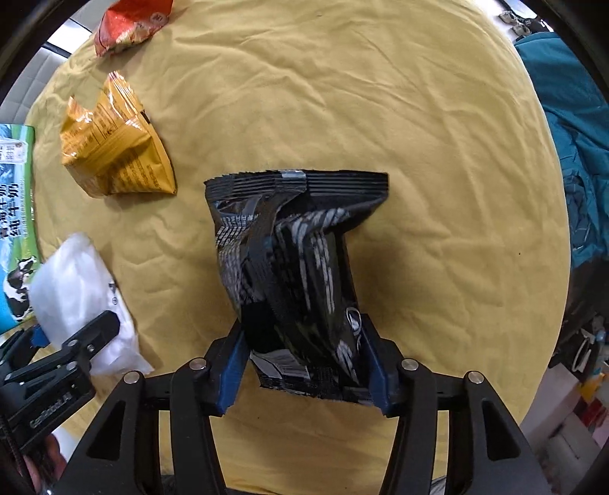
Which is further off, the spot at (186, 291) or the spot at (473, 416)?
spot at (186, 291)

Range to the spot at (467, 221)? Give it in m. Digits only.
0.121

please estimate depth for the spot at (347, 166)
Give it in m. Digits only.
0.128

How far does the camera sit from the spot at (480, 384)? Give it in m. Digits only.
0.054

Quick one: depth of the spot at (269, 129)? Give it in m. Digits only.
0.131

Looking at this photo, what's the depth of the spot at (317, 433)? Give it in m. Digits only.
0.164

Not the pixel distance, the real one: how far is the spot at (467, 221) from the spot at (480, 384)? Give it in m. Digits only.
0.104

